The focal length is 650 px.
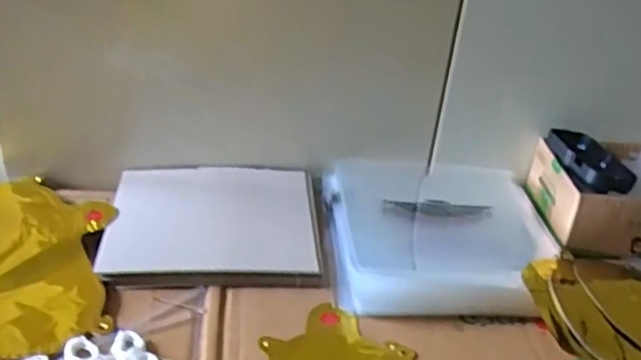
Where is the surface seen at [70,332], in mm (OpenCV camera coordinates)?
(-197, 120, 509)

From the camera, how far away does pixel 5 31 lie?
0.63m

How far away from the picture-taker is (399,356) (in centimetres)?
52.5

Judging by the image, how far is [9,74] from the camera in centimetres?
64.7

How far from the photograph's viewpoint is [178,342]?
51.9 cm

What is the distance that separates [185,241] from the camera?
615mm

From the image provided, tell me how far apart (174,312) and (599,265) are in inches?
16.65

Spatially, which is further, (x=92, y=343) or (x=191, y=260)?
(x=191, y=260)

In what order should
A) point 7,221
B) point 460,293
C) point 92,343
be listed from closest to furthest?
1. point 92,343
2. point 460,293
3. point 7,221

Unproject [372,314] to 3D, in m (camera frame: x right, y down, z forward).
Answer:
(0.045, 0.117, 0.563)

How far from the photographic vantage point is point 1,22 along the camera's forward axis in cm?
62.0

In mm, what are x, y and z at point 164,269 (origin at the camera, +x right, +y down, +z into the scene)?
(-143, 82, 591)

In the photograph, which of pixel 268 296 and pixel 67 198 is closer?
pixel 268 296

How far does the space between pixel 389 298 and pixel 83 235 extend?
28.7 centimetres

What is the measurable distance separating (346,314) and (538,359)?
0.16 metres

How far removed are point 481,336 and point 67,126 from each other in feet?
1.57

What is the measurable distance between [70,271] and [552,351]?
0.42 metres

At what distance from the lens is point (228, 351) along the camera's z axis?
1.687ft

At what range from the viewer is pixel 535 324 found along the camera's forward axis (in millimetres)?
567

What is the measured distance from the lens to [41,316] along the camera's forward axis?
516 mm

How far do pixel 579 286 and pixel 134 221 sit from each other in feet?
1.36

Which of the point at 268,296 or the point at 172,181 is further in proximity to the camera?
the point at 172,181

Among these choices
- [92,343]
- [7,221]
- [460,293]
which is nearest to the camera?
[92,343]
